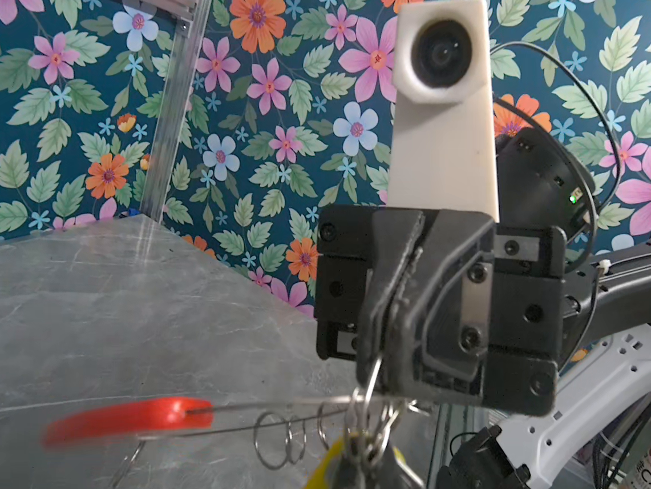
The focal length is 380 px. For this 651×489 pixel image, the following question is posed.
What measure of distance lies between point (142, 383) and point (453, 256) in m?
0.511

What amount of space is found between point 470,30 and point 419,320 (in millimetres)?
100

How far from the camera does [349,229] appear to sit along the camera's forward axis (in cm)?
15.9

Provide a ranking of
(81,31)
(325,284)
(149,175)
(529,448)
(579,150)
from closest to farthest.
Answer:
(325,284)
(529,448)
(579,150)
(81,31)
(149,175)

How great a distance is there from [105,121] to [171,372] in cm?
45.2

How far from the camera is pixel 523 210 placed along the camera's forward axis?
0.205m

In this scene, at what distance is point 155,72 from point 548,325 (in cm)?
82.2

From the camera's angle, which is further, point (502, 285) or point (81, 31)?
point (81, 31)

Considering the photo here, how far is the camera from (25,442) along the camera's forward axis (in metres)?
0.415

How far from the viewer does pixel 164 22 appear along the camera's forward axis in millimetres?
739

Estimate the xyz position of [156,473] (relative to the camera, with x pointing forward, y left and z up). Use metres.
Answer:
(0.426, 0.171, -0.223)

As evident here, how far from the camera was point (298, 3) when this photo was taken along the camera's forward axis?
27.13 inches

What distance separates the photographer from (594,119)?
0.539 m

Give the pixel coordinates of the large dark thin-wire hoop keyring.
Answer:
[274,442]

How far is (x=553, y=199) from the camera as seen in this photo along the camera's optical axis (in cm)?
20.1

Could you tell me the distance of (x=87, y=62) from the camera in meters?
0.659

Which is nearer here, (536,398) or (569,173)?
(536,398)

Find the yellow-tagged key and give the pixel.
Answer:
[314,486]

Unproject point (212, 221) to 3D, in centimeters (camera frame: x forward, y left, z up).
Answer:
(87.2, 23.9, 4.8)
